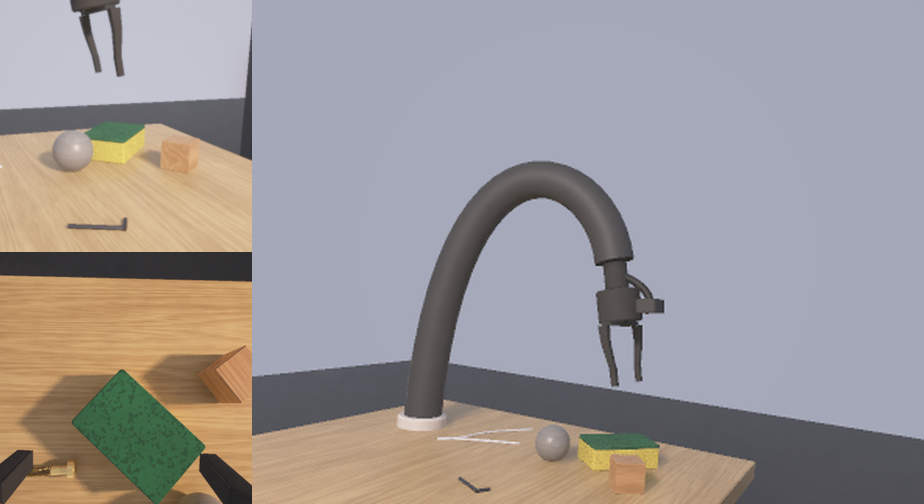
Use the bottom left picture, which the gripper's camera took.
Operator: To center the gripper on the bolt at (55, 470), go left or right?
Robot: left
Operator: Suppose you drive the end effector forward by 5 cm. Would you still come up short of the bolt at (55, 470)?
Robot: Yes.
